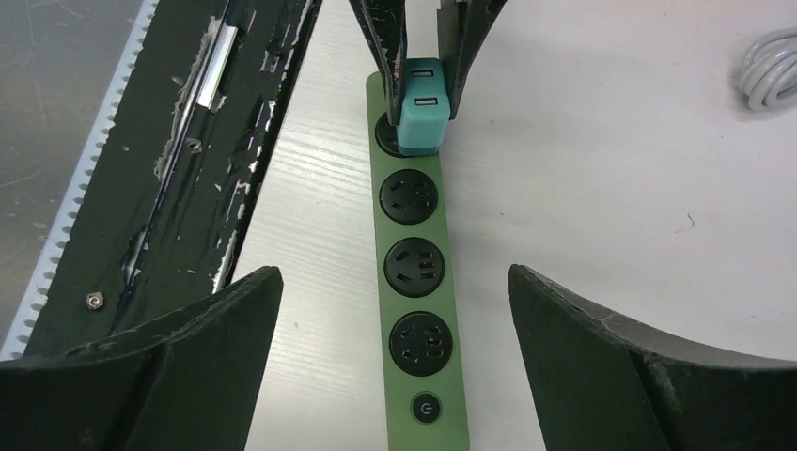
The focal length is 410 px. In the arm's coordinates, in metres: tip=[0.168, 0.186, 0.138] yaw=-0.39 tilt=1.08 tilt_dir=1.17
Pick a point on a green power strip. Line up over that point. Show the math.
Green power strip: at (422, 359)
Spot straight below the gripper: (389, 286)
Gap right in the image ≈ 0.018 m
Gap up in the image ≈ -0.042 m
Image right, in the arm's axes = (cos(yaw), sin(yaw)) = (cos(-0.39), sin(-0.39)) = (0.925, -0.380)
Image up, in the arm's axes = (-sin(yaw), cos(yaw)) = (0.380, 0.925)
Move = gap right × image right + gap up × image up = 0.018 × (0.925, -0.380) + (-0.042) × (0.380, 0.925) = (0.001, -0.046) m
New position = tip + move = (0.168, 0.186) + (0.001, -0.046) = (0.169, 0.140) m
Length of the move = √(0.001² + (-0.046)²) = 0.046 m
Already lined up (within 0.02 m)? 0.046 ≥ 0.02, so no
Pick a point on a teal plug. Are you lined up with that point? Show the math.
Teal plug: at (424, 107)
Spot straight below the gripper: (389, 286)
Gap right in the image ≈ 0.017 m
Gap up in the image ≈ 0.092 m
Image right, in the arm's axes = (cos(yaw), sin(yaw)) = (cos(-0.39), sin(-0.39)) = (0.925, -0.380)
Image up, in the arm's axes = (-sin(yaw), cos(yaw)) = (0.380, 0.925)
Move = gap right × image right + gap up × image up = 0.017 × (0.925, -0.380) + 0.092 × (0.380, 0.925) = (0.051, 0.079) m
New position = tip + move = (0.168, 0.186) + (0.051, 0.079) = (0.219, 0.265) m
Length of the move = √(0.051² + 0.079²) = 0.094 m
Lined up (within 0.02 m)? 0.094 ≥ 0.02, so no
